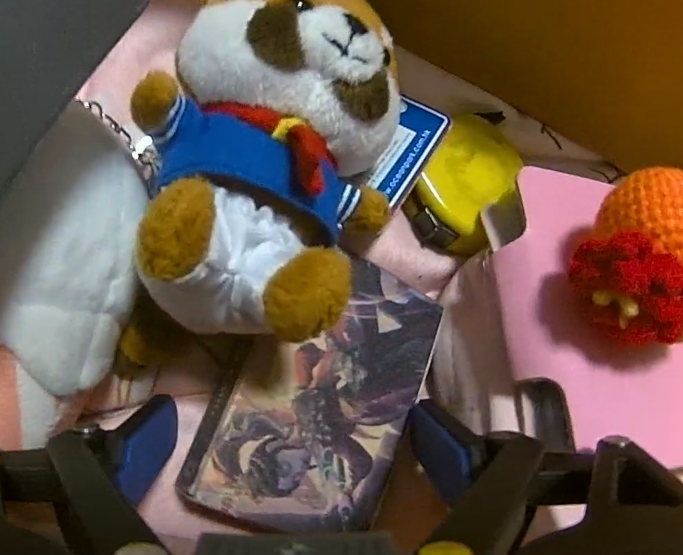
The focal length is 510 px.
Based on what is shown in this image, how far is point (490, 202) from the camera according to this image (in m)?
0.183

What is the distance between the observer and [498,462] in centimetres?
8.4

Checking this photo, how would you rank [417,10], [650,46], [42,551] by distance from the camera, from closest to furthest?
1. [42,551]
2. [650,46]
3. [417,10]

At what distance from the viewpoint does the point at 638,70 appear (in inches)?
6.83

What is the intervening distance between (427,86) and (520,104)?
47 mm

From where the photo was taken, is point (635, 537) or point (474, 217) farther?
point (474, 217)

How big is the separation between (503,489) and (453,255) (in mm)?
124

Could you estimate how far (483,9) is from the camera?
0.179m

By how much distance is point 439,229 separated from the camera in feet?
0.607

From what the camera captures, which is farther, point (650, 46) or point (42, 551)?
point (650, 46)

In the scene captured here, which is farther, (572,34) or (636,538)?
(572,34)

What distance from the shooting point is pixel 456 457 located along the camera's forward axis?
98mm

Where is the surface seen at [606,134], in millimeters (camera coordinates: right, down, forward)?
(126, -67, 214)

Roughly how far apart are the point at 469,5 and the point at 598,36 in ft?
0.172

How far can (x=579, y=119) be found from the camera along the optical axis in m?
0.214

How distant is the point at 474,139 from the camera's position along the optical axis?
0.649 ft

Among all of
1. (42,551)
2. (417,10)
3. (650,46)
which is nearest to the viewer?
(42,551)

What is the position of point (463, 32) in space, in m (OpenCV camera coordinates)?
(0.052, -0.100, 0.193)

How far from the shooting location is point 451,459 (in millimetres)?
100

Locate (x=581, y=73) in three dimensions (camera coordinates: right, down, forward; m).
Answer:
(0.102, -0.085, 0.189)

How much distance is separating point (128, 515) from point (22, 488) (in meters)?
0.027

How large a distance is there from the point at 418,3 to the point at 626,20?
0.083 meters

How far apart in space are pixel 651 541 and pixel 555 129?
0.207m
